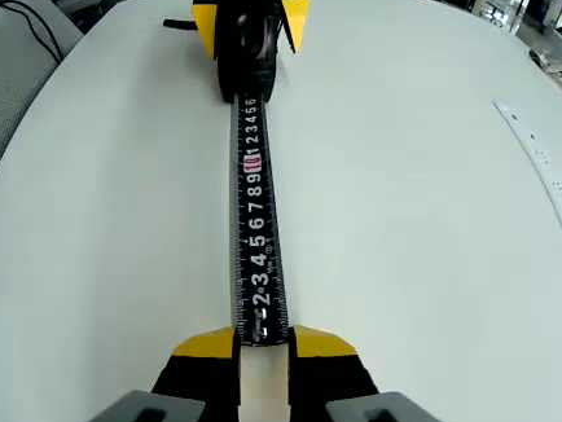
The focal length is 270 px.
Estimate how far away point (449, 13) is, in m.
0.42
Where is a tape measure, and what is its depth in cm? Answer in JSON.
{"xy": [263, 324], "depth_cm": 11.5}
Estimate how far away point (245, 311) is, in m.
0.12
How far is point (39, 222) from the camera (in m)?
0.16
